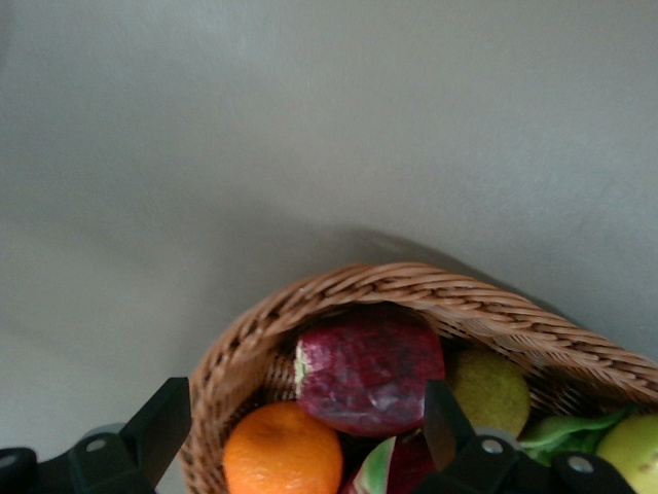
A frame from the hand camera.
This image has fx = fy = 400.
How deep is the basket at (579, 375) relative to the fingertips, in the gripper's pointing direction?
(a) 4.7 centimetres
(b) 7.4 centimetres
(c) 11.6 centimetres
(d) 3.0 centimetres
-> b
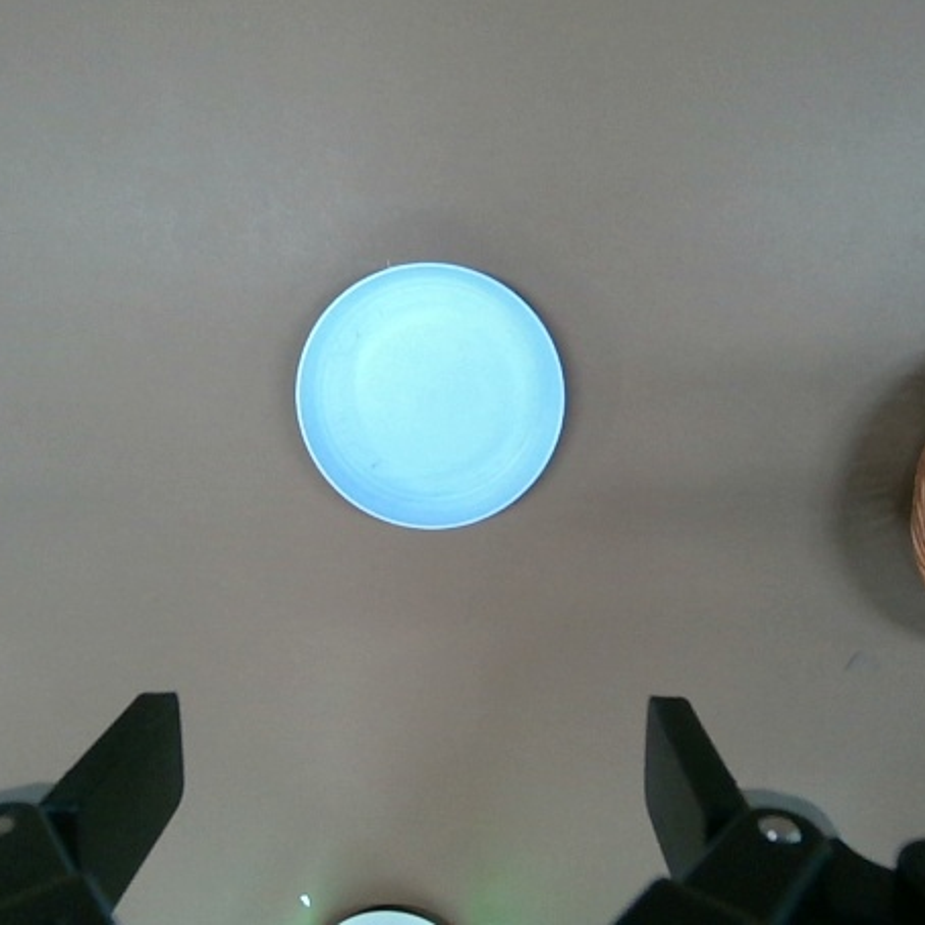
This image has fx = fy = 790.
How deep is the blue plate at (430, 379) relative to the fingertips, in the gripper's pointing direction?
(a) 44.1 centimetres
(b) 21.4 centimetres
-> a
